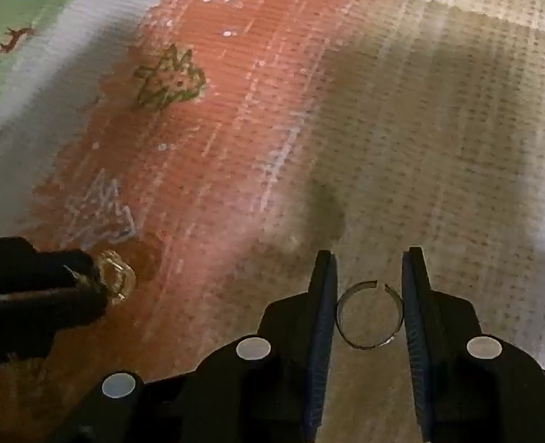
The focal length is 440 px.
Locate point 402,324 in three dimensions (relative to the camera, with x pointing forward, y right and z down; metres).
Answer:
(0.143, 0.042, 0.036)

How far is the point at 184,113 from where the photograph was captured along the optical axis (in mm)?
190

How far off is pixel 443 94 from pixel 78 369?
0.189 m

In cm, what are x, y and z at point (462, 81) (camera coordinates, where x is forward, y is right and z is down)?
(16.2, 7.6, -5.7)

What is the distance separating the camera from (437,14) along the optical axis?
17.5 centimetres

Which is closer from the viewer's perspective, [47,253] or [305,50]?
[47,253]

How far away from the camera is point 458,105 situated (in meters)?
0.159

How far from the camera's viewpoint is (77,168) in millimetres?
194

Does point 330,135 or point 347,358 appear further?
point 330,135

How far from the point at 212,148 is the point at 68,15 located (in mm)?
152

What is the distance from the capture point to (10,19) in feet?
0.839

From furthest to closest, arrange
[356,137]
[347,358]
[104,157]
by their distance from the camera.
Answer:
[104,157]
[356,137]
[347,358]

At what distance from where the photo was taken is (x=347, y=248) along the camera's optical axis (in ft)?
0.508

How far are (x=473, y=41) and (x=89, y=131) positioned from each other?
0.601 feet

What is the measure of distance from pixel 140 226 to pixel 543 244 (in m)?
0.155

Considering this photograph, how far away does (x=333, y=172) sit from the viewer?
0.164 m

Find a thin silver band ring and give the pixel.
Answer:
(369, 314)

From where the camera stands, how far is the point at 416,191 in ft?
0.506
